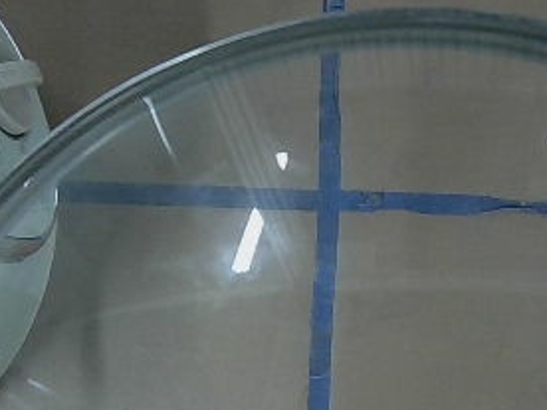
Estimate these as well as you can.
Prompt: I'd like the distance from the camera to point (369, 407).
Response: about 16.9 inches

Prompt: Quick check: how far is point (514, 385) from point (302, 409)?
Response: about 4.0 inches

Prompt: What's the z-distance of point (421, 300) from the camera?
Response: about 16.9 inches

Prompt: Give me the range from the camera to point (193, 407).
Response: about 16.6 inches

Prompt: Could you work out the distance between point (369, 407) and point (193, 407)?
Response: about 3.3 inches

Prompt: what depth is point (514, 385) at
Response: about 16.7 inches

